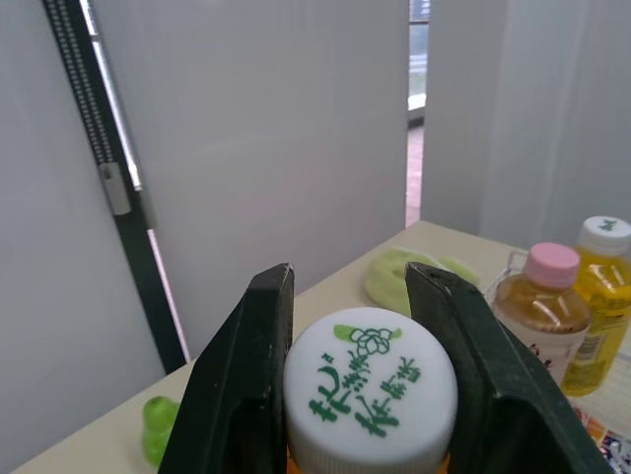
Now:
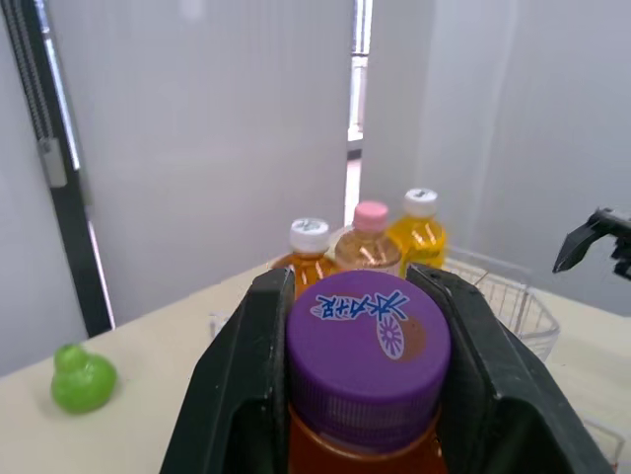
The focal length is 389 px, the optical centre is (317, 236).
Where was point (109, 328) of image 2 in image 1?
[181, 352]
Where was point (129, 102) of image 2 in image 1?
[187, 112]
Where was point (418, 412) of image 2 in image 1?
on the gripper
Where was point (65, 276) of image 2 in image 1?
[135, 305]
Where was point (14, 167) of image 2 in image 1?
[77, 198]
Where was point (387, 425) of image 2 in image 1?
on the gripper
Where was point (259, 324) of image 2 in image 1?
on the gripper
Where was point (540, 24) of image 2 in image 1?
out of view
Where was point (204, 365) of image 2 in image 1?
on the gripper
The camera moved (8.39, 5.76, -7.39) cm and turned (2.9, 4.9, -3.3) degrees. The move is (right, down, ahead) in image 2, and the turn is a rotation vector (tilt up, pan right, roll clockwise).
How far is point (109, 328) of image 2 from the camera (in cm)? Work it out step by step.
Same point in image 1: (181, 352)
Lens distortion: small
Corrected for the turn = (181, 352) rotated by (-2.9, -4.9, 3.3) degrees = (132, 369)
Parallax in y = 369 - 328 = 41 px
Pixels from centre = 369 - 236 = 133 px
Depth = (focal length · move down - pixels from centre · move ahead) / parallax = (389 · 5.76 - 133 · (-7.39)) / 41 = (2240.64 - (-982.87)) / 41 = 3223.51 / 41 = 78.6 cm
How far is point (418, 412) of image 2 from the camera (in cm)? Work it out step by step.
Same point in image 1: it moves with the camera, so can't triangulate
Depth by eye ≈ 6.5 cm
